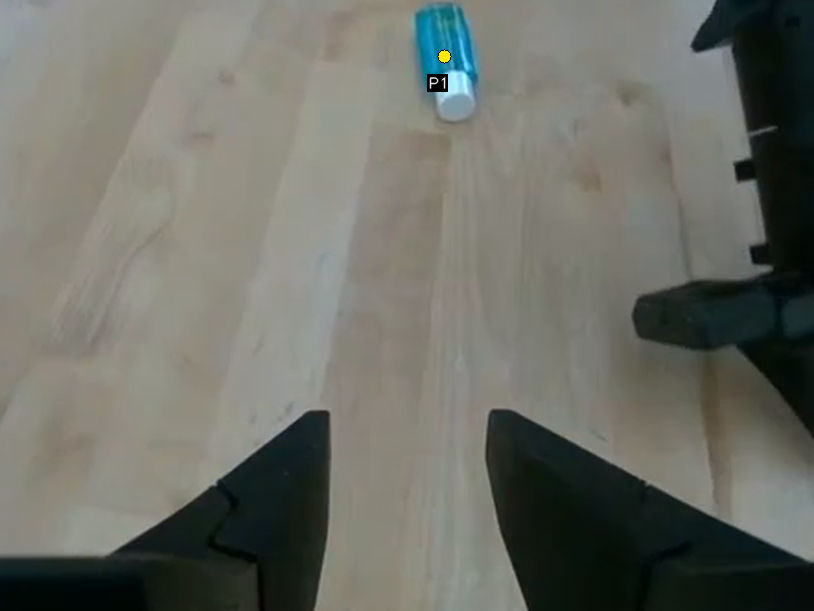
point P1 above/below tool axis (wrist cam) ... Up: 8.7 centimetres
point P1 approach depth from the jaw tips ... 31.1 centimetres
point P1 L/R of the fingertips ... Right
